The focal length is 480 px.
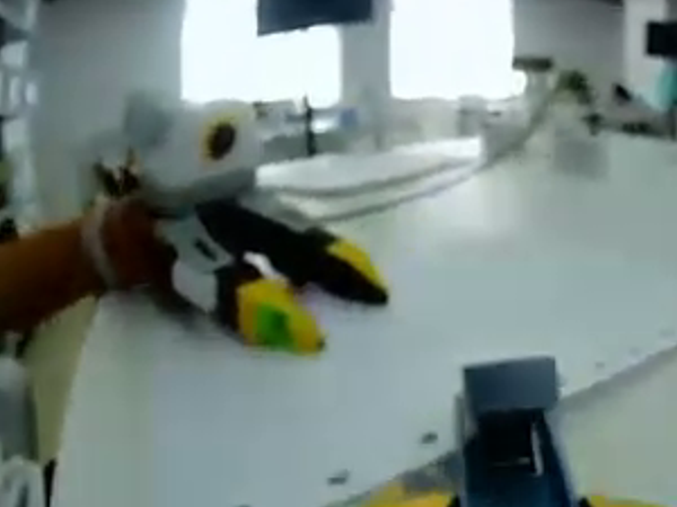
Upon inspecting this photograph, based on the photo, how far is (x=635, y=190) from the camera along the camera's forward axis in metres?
0.47

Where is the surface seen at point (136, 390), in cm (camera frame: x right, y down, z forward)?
(-10.6, 6.4, 22.0)

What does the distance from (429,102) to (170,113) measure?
487.1 cm

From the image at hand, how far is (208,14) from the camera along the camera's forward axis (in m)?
4.15

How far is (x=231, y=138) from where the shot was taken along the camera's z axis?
0.955ft

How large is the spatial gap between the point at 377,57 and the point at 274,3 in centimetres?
265.7

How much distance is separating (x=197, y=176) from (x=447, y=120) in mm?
4891

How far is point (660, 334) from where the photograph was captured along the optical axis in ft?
0.60

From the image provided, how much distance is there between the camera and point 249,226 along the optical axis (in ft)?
1.03

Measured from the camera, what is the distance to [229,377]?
0.22m

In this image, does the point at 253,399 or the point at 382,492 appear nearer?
the point at 382,492

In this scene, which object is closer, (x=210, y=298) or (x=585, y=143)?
(x=210, y=298)

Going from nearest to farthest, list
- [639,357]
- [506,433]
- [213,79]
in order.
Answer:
[506,433] < [639,357] < [213,79]

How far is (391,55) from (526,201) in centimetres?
468.6

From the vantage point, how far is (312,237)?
290mm

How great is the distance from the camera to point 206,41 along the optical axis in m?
4.20

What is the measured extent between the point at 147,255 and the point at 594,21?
6644 millimetres

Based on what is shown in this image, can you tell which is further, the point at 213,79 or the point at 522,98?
the point at 213,79

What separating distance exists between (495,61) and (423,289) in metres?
5.45

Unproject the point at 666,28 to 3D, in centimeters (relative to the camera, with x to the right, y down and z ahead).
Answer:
(268.2, -211.0, 316.3)

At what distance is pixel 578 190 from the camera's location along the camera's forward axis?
0.49 meters

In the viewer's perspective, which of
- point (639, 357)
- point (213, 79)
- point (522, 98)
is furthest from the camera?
point (213, 79)

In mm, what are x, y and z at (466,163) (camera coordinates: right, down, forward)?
(199, -146, 741)
